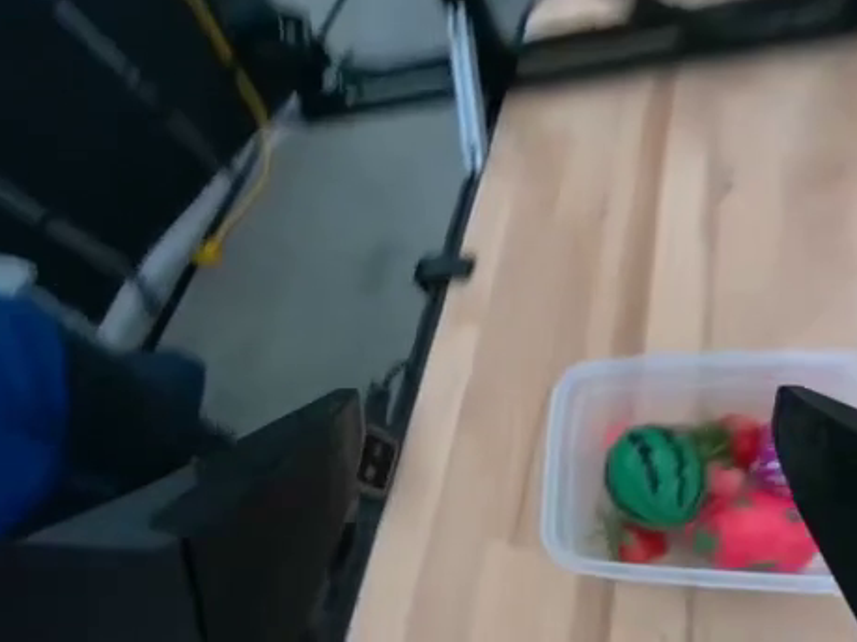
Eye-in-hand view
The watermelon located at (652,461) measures 0.054 metres across.
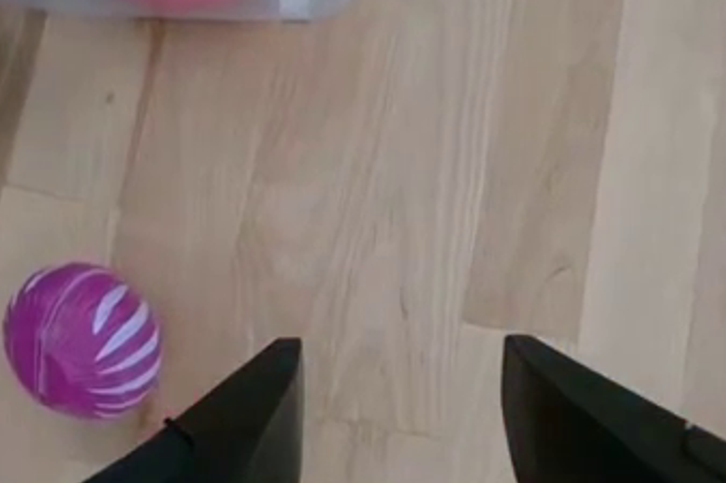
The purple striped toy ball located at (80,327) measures 0.053 metres across.
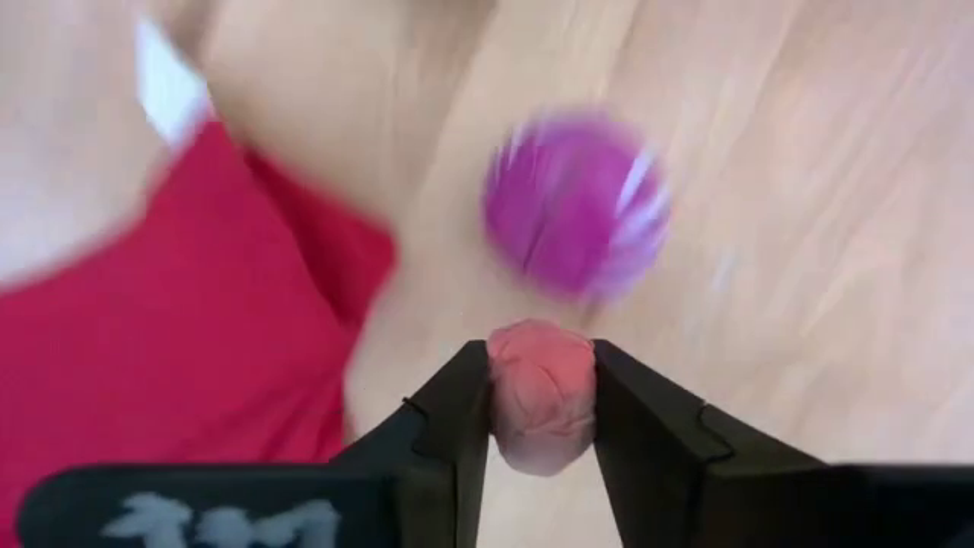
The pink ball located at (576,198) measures 0.051 metres across.
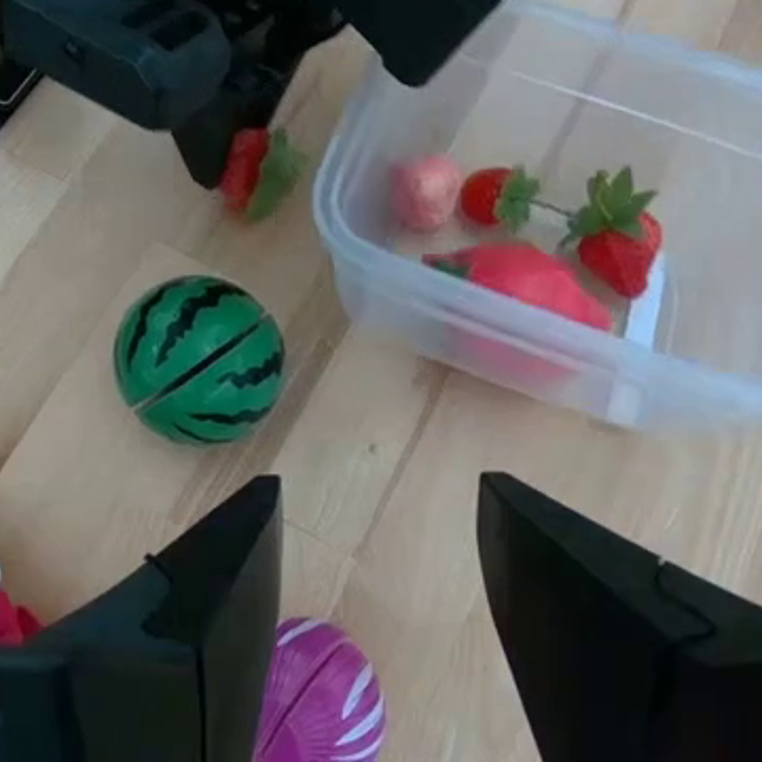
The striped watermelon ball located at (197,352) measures 0.058 metres across.
